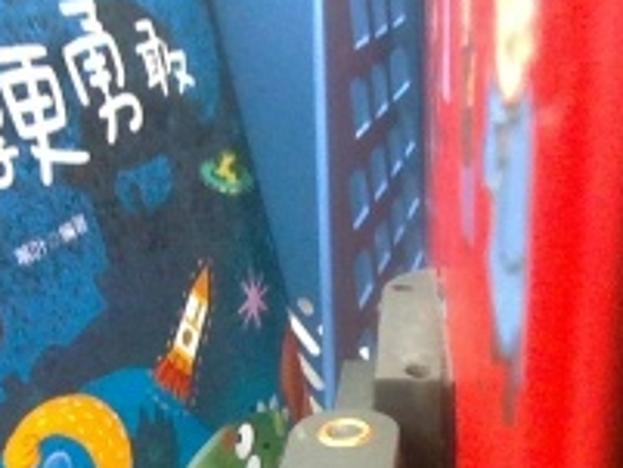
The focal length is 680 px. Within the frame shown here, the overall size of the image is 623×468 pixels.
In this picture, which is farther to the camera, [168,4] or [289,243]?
[289,243]

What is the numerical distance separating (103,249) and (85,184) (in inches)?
0.66

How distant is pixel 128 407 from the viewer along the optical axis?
0.607 feet

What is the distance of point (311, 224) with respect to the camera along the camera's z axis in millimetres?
251

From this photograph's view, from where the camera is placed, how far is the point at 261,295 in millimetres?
250

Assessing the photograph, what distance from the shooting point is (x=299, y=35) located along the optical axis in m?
0.224

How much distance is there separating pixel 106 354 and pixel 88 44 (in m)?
0.077

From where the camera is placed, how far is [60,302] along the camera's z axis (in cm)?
16.6

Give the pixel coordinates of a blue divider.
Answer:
(370, 110)

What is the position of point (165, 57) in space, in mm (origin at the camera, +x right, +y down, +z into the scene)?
(-41, -50, 206)

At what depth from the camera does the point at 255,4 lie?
0.225 metres

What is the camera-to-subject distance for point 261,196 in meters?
0.252

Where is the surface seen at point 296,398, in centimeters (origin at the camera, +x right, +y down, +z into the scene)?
(-0.5, 6.7, 27.3)

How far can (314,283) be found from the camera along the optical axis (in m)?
0.262

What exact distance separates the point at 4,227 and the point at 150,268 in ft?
0.154

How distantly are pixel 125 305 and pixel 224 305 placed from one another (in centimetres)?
4.7
